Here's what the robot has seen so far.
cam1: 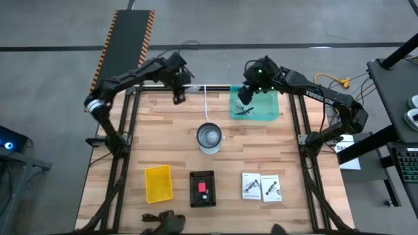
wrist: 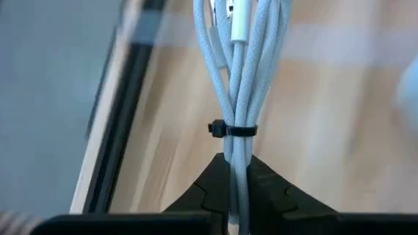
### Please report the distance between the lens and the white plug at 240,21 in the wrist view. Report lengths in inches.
3.4 inches.

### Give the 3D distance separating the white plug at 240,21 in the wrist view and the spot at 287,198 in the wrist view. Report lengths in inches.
2.4 inches.

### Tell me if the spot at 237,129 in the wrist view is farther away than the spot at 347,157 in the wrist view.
No.

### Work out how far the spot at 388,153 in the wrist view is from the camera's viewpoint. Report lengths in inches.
9.5 inches.

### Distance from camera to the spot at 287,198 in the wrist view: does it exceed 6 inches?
No.

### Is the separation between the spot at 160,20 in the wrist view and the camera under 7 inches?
No.

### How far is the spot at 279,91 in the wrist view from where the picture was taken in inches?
9.9 inches.

